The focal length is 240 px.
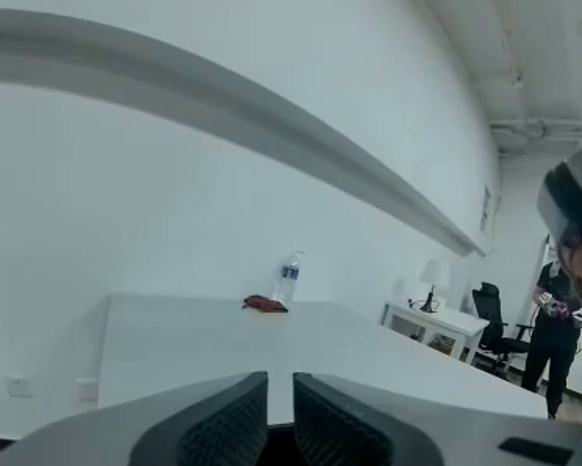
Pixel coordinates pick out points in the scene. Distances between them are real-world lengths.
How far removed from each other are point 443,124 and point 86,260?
1.966 meters

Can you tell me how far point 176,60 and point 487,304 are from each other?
333.0 centimetres

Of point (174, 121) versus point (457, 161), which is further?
point (457, 161)

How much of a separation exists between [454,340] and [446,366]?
649 millimetres

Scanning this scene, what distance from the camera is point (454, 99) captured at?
1545 mm

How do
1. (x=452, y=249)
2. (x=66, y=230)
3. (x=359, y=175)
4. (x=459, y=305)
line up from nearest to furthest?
(x=66, y=230)
(x=359, y=175)
(x=452, y=249)
(x=459, y=305)

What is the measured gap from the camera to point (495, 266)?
2.776 m

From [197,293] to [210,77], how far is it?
0.645 metres

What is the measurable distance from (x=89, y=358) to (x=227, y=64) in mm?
910

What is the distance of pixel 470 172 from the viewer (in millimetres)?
1843

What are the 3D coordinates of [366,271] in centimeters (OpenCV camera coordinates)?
(40.8, 20.0, 122.5)

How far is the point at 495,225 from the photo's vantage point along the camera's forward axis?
9.469 ft

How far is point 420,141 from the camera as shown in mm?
1183

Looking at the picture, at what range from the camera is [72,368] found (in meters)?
0.466

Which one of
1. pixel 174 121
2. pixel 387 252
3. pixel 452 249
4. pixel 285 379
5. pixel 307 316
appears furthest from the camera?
pixel 452 249

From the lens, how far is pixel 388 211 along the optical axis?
128.5 cm

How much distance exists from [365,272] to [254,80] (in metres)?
1.012

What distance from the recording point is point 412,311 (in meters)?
1.256

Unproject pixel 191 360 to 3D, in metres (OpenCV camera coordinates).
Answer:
(-0.187, 0.238, 0.382)

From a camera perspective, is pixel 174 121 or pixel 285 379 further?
pixel 174 121

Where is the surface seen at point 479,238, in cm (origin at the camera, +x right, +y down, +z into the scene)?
(215.6, 1.0, 233.5)

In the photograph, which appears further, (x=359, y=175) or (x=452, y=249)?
(x=452, y=249)

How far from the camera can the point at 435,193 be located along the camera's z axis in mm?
1358
